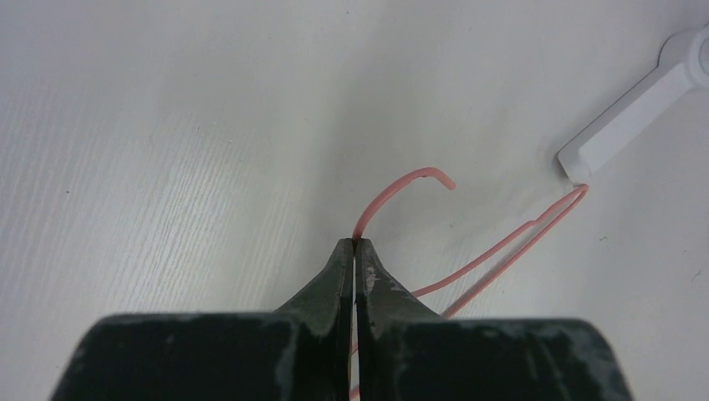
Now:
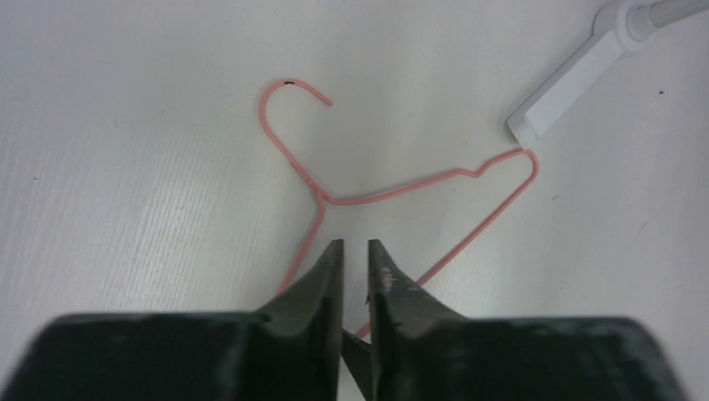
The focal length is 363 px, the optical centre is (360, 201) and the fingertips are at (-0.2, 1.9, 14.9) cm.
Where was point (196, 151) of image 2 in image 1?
[230, 172]
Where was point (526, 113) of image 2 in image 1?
[580, 148]
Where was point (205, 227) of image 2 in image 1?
[232, 251]
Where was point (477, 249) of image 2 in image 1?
[509, 281]
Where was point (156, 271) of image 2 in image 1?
[181, 293]
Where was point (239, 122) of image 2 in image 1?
[277, 143]
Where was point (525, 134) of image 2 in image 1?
[577, 171]
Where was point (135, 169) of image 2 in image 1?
[167, 186]
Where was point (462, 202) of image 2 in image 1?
[501, 236]
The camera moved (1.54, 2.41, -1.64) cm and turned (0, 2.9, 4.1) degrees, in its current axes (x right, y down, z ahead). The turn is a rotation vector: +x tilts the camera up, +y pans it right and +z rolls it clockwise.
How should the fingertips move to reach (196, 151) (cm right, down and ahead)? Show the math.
Same point in image 1: (230, 172)
Lens distortion: small
Without the rotation = (230, 172) rotated by (0, -2.9, -4.1) degrees = (207, 182)
Parallax in y = 182 - 151 = 31 px
Pixels from centre = 182 - 201 = -19 px
Depth = (focal length * move down - pixels from centre * move ahead) / parallax = (363 * 2.41 - (-19) * (-1.64)) / 31 = (874.83 - 31.16) / 31 = 843.67 / 31 = 27.2 cm
Right of the camera = (x - centre x) * depth / focal length = (196 - 360) * 27.2 / 363 = -12.3 cm
Down from the camera = (y - centre y) * depth / focal length = (151 - 201) * 27.2 / 363 = -3.7 cm
From the fingertips = (right, down, depth) - fingertips = (-12.3, -3.7, 27.2) - (-0.2, 1.9, 14.9) = (-12.1, -5.6, 12.3) cm
Would the fingertips close on that exact spot? no
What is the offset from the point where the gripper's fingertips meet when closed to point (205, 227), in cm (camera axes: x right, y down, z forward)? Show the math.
Same point in image 1: (232, 251)
Lens distortion: small
Without the rotation = (232, 251) rotated by (0, -2.9, -4.1) degrees = (215, 262)
Parallax in y = 262 - 227 = 35 px
Pixels from centre = 262 - 201 = 61 px
Depth = (focal length * move down - pixels from centre * move ahead) / parallax = (363 * 2.41 - 61 * (-1.64)) / 35 = (874.83 - (-100.04)) / 35 = 974.87 / 35 = 27.9 cm
Right of the camera = (x - centre x) * depth / focal length = (205 - 360) * 27.9 / 363 = -11.9 cm
Down from the camera = (y - centre y) * depth / focal length = (227 - 201) * 27.9 / 363 = 2.0 cm
From the fingertips = (right, down, depth) - fingertips = (-11.9, 2.0, 27.9) - (-0.2, 1.9, 14.9) = (-11.7, 0.1, 13.0) cm
Would the fingertips close on that exact spot? no
